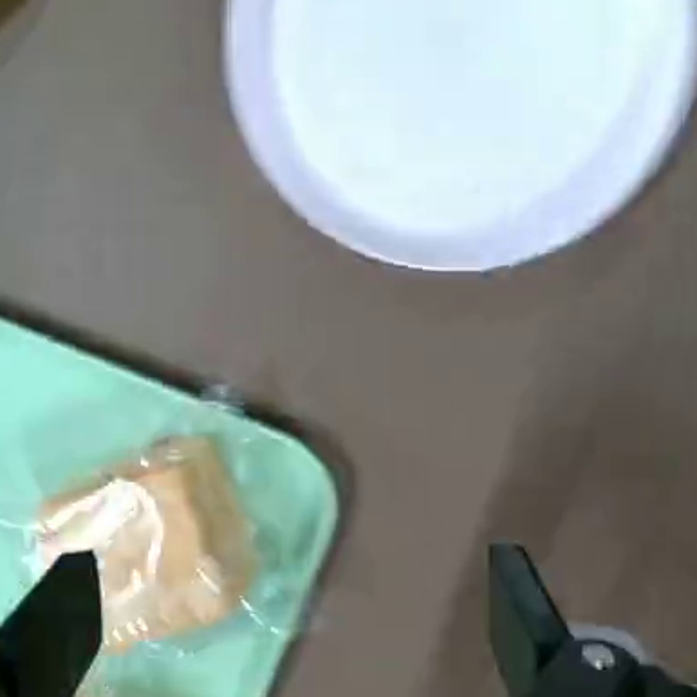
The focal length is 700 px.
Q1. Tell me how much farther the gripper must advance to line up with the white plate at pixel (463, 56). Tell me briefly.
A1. The white plate at pixel (463, 56) is 15.5 cm ahead.

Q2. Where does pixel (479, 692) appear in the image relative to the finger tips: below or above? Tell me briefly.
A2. Pixel (479, 692) appears below the finger tips in the image.

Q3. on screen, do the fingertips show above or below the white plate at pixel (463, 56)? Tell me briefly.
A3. In the image, the fingertips are below the white plate at pixel (463, 56).

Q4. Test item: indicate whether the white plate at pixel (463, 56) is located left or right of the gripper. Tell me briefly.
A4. My answer: right.

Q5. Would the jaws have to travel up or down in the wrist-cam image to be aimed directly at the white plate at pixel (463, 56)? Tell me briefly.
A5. It's up.

